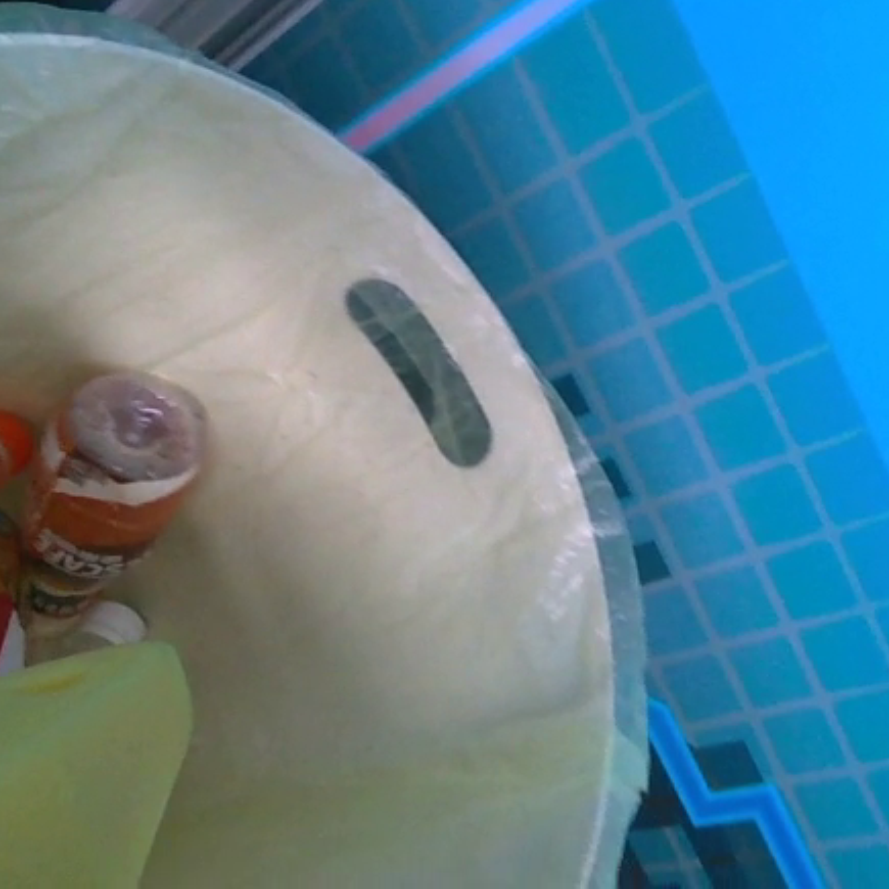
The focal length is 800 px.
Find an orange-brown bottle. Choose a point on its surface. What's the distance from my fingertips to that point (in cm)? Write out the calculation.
Where the fingertips would meet: pixel (558, 689), depth ≈ 9.3 cm
Orange-brown bottle: pixel (119, 460), depth ≈ 31.0 cm
Ahead = object depth − fingertip depth = 31.0 − 9.3 = 21.7 cm
Right of the fingertips ≈ -16.9 cm
Down from the fingertips ≈ -0.9 cm
Distance = √(ahead² + right² + down²) = √(21.7² + (-16.9)² + (-0.9)²) = 27.5 cm
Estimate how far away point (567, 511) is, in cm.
31.1
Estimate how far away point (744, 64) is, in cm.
30.1
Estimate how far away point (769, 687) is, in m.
0.37
